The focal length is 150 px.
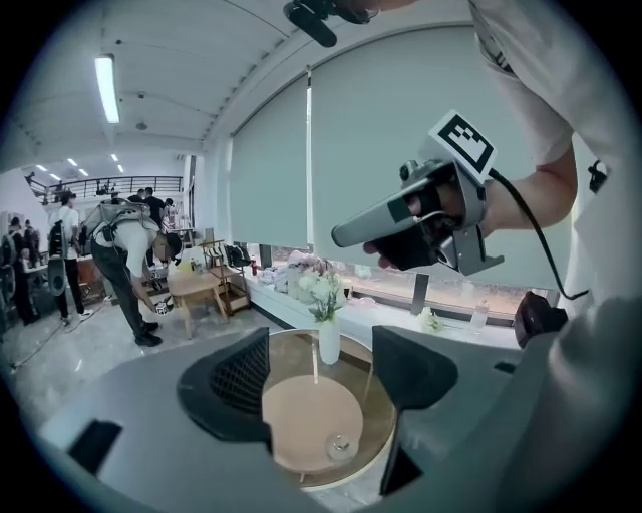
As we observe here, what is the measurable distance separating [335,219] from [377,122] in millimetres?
748

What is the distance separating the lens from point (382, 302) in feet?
3.380

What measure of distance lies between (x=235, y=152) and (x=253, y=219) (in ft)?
4.421

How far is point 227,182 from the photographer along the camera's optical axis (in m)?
2.143

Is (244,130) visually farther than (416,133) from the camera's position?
Yes

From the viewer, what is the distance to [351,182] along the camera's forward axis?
3.203 feet

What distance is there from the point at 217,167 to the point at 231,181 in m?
0.361

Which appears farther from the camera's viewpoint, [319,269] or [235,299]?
[235,299]

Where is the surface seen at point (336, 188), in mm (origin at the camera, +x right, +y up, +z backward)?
(103, 479, -1054)

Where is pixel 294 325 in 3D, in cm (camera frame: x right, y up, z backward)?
(-24.5, -62.4, -124.1)

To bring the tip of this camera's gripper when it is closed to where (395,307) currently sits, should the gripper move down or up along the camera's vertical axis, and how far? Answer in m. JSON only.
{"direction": "down", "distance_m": 0.320}

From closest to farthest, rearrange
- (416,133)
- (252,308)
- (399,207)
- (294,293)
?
1. (399,207)
2. (416,133)
3. (294,293)
4. (252,308)

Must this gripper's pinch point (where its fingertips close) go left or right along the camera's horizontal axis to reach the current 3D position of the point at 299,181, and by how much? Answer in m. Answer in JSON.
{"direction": "left", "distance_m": 0.209}

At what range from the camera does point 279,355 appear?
2.080 ft

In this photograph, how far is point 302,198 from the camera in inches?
49.11

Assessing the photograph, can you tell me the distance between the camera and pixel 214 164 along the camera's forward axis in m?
2.082

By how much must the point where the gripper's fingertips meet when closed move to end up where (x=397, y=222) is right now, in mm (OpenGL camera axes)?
(61, 82, -20)

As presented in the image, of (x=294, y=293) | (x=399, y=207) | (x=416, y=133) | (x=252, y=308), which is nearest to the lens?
(x=399, y=207)

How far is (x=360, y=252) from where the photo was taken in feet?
3.321

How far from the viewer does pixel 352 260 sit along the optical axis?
1.055 metres

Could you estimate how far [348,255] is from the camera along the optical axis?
107.4cm

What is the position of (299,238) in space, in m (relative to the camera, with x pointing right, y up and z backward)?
(-0.204, 0.135, -1.326)

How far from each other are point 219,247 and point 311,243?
1.005 m

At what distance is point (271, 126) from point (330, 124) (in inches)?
34.90

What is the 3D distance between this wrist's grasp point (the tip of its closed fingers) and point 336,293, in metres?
0.362

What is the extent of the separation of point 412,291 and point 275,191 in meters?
1.536

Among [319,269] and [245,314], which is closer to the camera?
[319,269]
